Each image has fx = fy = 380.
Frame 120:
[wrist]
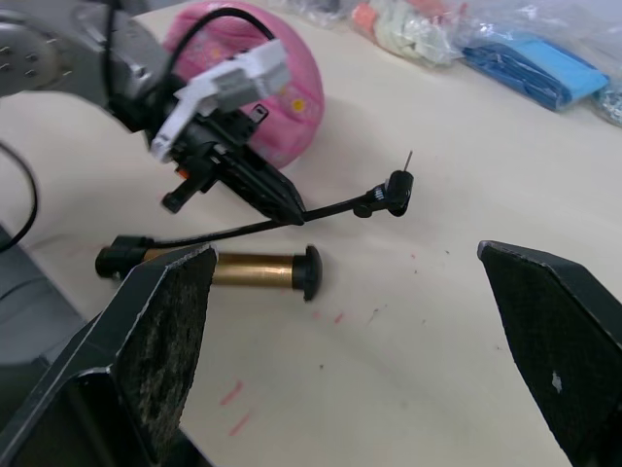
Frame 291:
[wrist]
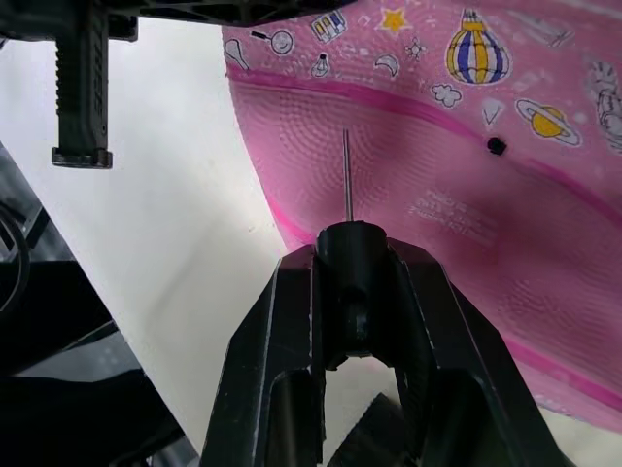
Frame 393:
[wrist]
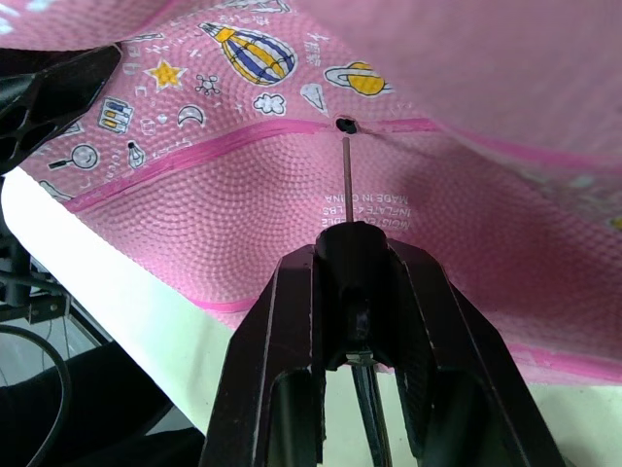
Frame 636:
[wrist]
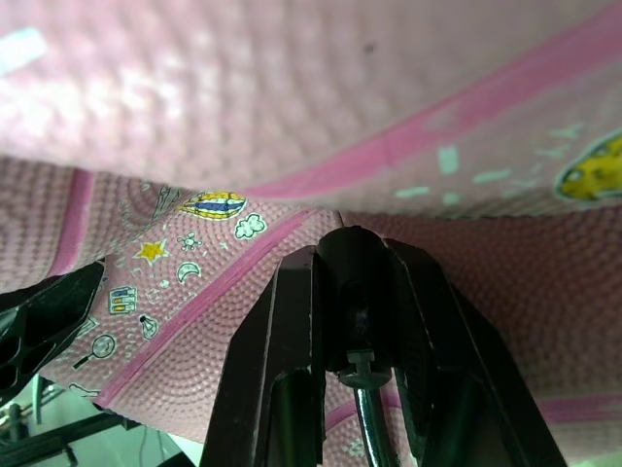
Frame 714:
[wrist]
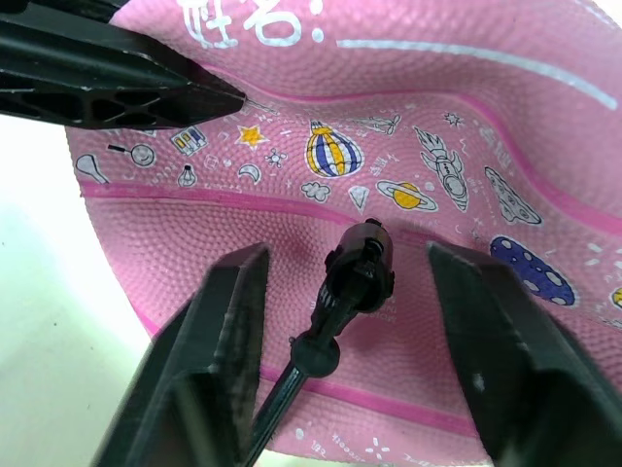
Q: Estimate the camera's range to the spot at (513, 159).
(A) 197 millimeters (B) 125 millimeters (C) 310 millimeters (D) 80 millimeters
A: D
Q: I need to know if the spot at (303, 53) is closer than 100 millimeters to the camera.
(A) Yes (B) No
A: A
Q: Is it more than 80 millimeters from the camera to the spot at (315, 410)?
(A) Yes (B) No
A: A
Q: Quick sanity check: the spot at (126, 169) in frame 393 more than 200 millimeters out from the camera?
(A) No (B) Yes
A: A
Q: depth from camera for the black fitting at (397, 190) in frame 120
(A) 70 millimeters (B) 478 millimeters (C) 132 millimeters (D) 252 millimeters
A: D
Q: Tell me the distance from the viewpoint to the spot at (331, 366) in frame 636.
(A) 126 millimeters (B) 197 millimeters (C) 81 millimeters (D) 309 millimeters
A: C
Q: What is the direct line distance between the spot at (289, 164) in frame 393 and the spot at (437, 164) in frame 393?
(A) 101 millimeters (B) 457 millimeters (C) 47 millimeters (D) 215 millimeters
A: C
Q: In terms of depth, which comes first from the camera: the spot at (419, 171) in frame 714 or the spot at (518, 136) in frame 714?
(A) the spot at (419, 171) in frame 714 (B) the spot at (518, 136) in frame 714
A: B
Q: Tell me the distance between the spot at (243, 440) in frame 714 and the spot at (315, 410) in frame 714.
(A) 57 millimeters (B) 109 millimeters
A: A
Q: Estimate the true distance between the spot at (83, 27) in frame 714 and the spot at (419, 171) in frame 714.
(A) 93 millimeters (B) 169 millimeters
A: A
